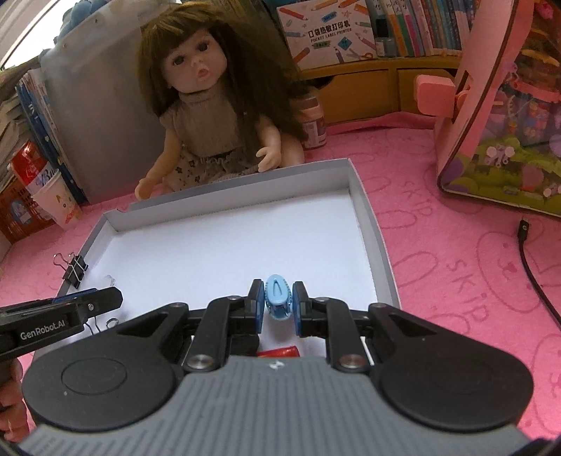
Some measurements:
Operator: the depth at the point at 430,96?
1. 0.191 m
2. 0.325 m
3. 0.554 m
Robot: 1
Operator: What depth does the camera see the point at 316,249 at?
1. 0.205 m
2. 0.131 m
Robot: 1
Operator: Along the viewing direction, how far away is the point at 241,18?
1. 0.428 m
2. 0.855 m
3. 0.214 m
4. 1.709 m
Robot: 3
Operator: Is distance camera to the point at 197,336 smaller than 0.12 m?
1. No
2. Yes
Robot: 2
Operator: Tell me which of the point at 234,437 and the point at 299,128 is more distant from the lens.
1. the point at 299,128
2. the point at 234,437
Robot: 1
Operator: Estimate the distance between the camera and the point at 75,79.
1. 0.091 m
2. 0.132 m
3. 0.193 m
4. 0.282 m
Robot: 4
